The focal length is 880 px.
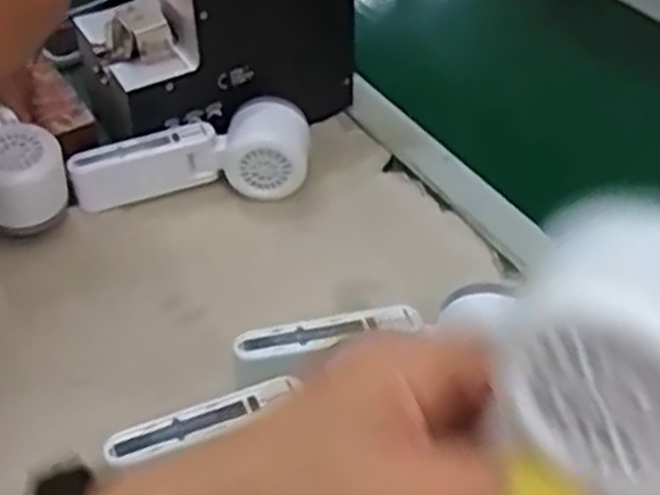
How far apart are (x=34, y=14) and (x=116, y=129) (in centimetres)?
11.9

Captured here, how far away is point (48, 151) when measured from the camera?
554mm

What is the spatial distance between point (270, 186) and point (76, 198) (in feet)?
0.44

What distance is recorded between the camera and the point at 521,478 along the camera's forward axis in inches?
9.83

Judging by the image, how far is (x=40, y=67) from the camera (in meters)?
0.67

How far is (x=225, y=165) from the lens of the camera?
617 millimetres

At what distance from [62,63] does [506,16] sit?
3.378ft

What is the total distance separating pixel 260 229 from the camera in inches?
23.74

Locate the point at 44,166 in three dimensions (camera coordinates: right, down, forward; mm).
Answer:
(-180, -52, 547)

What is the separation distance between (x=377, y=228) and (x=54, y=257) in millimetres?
217

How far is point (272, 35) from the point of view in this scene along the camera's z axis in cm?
61.7

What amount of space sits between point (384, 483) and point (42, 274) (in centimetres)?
37.8

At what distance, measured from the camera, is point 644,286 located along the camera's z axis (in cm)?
21.6

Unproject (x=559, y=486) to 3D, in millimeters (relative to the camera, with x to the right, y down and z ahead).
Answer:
(63, 65, 249)

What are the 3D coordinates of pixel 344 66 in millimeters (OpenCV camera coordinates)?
(10, -139, 670)

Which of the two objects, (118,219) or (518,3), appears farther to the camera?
(518,3)

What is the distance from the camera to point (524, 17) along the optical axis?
1567 millimetres

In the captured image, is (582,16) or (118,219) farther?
(582,16)

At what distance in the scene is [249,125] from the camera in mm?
597

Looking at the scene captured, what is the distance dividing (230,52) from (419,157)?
16.3 cm
